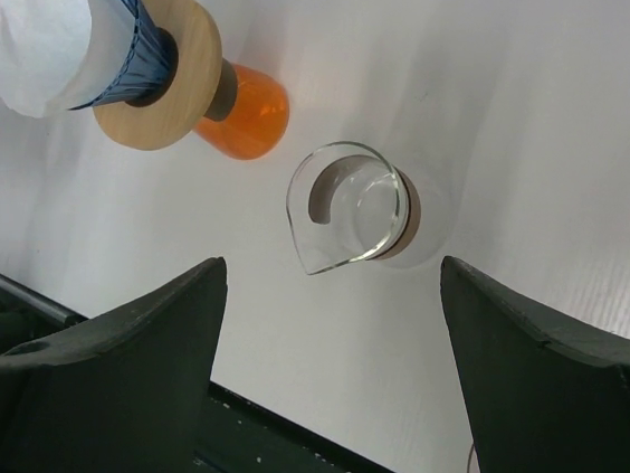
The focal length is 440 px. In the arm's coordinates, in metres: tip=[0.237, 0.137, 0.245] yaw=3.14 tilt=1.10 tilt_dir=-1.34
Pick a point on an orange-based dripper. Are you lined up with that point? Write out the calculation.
Orange-based dripper: pixel (245, 121)
Going straight down, the gripper lands at: (452, 279)
Gap right in the picture ≈ -0.161 m
Gap up in the picture ≈ 0.139 m
Picture right, in the arm's axes = (cos(yaw), sin(yaw)) = (cos(3.14), sin(3.14)) = (-1.000, 0.002)
Picture up, in the arm's axes = (-sin(yaw), cos(yaw)) = (-0.002, -1.000)
Move = gap right · picture right + gap up · picture up = -0.161 · (-1.000, 0.002) + 0.139 · (-0.002, -1.000) = (0.161, -0.139) m
New position = tip + move = (0.237, 0.137) + (0.161, -0.139) = (0.398, -0.002) m
Length of the move = √(0.161² + (-0.139)²) = 0.213 m
Lined up (within 0.02 m)? 0.213 ≥ 0.02, so no
